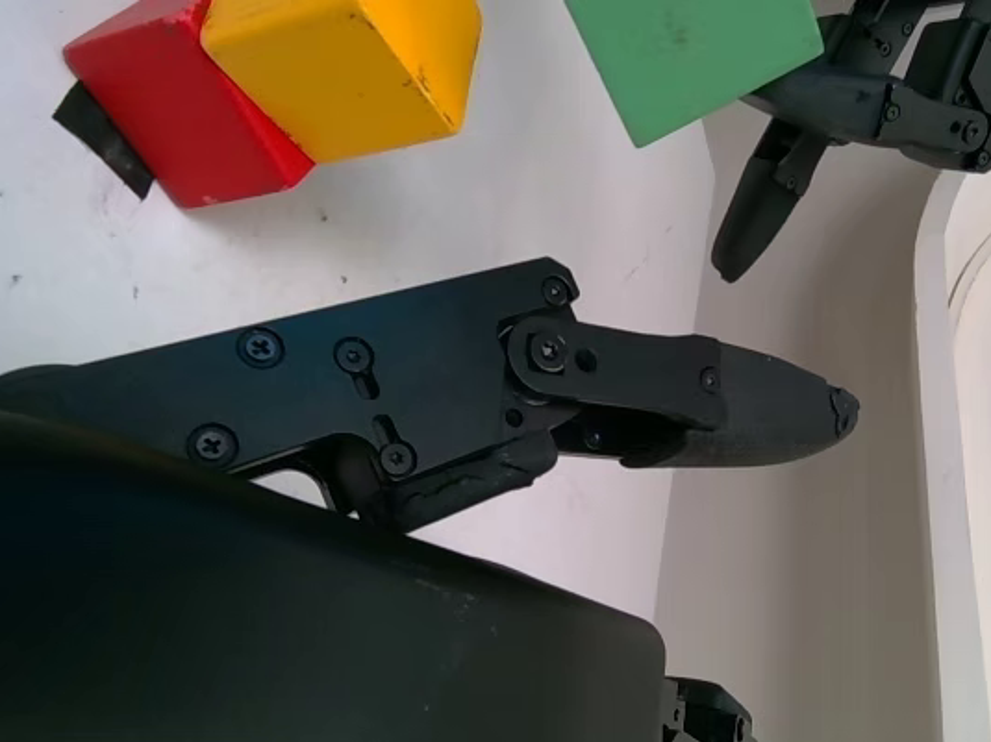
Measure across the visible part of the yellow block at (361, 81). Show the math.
True size: about 6.0 cm
Endpoints: (236, 81), (469, 81)
Size in pixels = 469 - 236 = 233 px
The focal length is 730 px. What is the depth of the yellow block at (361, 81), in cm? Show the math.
Distance = focal length * true size / size in pixels = 730 * 6.0 / 233 = 18.8 cm
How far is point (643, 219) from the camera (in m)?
0.747
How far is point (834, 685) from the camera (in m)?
0.793
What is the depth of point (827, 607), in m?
0.840
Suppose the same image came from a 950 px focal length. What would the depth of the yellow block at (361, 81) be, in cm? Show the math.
Distance = focal length * true size / size in pixels = 950 * 6.0 / 233 = 24.5 cm
